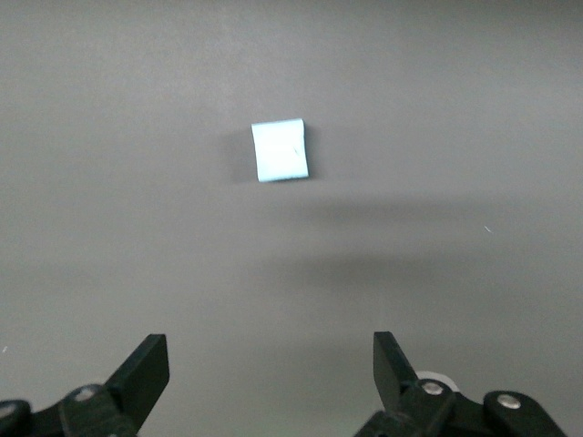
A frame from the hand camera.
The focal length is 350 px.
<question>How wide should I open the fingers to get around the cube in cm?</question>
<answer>5.7</answer>
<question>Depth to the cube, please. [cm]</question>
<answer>40.2</answer>
